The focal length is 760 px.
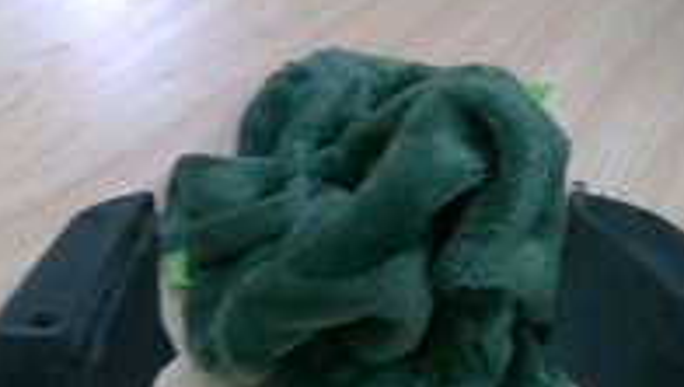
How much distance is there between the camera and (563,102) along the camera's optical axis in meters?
0.340

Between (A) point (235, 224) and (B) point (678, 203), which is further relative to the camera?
(B) point (678, 203)

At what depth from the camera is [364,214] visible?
181mm

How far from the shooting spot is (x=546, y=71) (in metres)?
0.351

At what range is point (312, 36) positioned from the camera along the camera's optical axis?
13.98 inches

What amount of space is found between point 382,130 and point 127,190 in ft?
0.393

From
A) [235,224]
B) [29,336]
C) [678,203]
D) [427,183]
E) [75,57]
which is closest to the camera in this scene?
[29,336]

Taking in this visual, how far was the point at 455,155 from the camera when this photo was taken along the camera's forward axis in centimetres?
17.8

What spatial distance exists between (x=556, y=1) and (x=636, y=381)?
330 millimetres

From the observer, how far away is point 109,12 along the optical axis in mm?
357

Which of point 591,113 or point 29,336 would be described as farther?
point 591,113

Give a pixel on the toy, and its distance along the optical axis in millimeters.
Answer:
(378,259), 181 millimeters

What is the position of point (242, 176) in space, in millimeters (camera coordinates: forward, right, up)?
(250, -33, 6)

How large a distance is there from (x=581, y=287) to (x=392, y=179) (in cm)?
8.6

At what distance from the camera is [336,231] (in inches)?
7.19

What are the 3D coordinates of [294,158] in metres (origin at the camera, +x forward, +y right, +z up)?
(0.240, -0.015, 0.011)

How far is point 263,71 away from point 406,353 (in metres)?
0.172

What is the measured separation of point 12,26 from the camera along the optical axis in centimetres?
34.6
